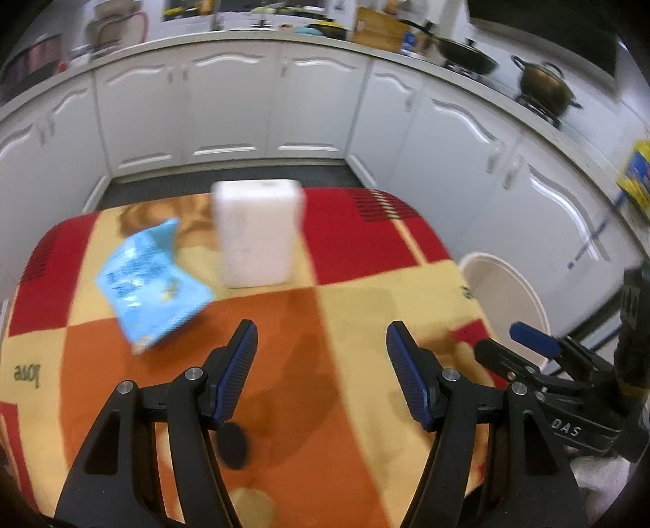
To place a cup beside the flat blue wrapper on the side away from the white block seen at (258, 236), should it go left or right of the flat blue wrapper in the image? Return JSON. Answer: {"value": "left"}
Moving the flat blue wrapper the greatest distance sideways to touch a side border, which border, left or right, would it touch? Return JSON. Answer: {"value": "right"}
